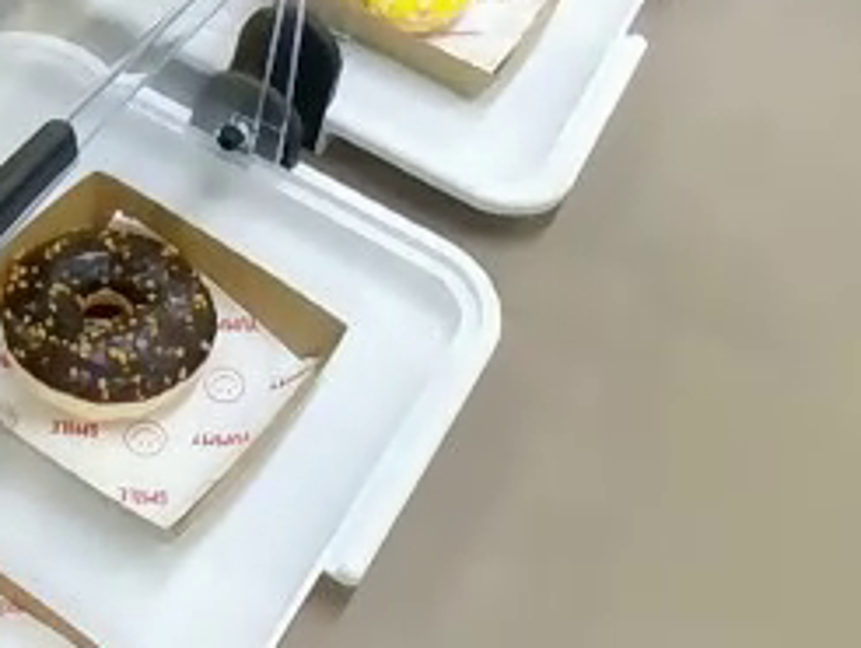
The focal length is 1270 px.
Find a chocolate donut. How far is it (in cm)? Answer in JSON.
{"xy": [103, 309], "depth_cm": 55.9}
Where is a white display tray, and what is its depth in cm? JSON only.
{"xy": [187, 607], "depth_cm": 50.2}
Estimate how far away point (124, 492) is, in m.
0.52
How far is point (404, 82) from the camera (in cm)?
67.6
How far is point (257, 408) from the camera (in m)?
0.56
